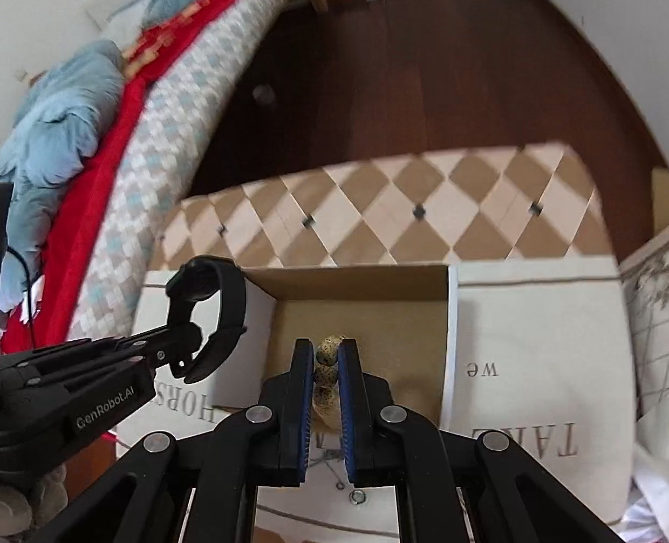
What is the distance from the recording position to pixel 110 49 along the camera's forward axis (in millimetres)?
847

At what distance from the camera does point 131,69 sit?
0.93 metres

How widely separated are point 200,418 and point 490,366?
29.0 cm

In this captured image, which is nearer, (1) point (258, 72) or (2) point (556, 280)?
(2) point (556, 280)

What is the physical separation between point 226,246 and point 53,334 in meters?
0.35

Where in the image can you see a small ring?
(357,496)

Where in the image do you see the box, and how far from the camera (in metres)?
(451, 329), 0.203 metres

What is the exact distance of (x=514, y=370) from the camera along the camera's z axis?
237mm

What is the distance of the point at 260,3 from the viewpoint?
82.2 cm

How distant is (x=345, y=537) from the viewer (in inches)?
8.72

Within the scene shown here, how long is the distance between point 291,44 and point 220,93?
3.624ft

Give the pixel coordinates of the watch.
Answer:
(214, 313)

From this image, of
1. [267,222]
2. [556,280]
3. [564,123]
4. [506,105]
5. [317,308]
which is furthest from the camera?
[506,105]

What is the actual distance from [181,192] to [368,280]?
1.517 feet

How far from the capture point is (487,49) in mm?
1000

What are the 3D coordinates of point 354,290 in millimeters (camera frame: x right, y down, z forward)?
(17, 17, 285)

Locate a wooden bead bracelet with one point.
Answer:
[327,372]

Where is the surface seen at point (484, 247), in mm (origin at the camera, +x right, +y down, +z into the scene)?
(139, -22, 286)

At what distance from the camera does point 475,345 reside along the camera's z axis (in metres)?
0.26

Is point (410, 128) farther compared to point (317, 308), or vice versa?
point (410, 128)

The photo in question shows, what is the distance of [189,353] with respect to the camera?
183 mm
